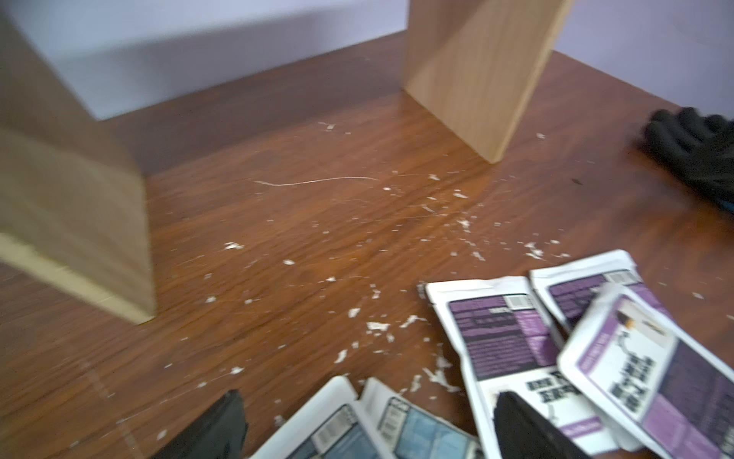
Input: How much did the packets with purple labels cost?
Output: The photo doesn't show a price I can read, so I can't tell what they cost.
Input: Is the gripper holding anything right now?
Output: It doesn't appear to be holding anything; its dark fingertips are spread apart near the packets, though I can't tell if they're touching one.
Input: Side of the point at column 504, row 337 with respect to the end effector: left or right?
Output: Right
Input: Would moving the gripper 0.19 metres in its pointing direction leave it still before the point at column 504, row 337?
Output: No
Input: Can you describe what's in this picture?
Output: Several white packets with purple or bluish labels lie on a brown wood-grain surface scattered with small pale scraps, with light wooden panels standing behind them and dark gripper tips at the bottom edge.
